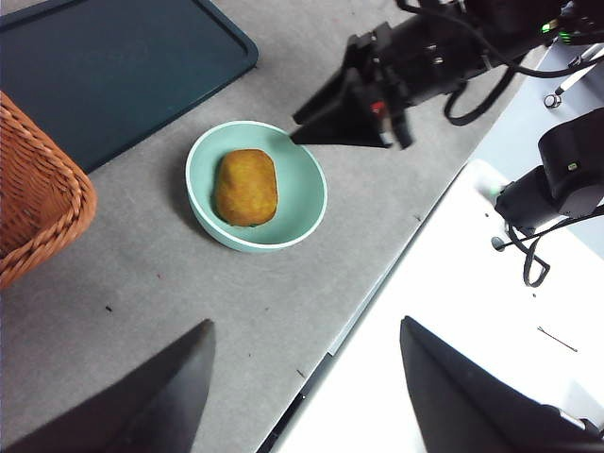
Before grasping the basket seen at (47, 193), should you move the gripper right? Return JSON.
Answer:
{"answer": false}
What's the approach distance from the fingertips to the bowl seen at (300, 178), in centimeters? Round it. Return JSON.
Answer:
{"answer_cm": 29}
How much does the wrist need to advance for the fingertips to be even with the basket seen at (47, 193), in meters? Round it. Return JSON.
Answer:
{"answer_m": 0.19}
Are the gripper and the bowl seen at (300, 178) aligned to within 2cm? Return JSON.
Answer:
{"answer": false}
